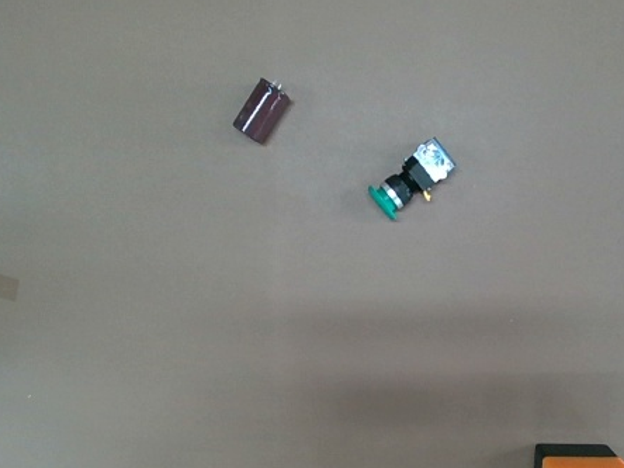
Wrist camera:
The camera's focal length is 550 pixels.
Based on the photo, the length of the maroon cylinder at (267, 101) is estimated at 5 centimetres.
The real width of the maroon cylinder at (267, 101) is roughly 3 centimetres.
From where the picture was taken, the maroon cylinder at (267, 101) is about 49 centimetres away.
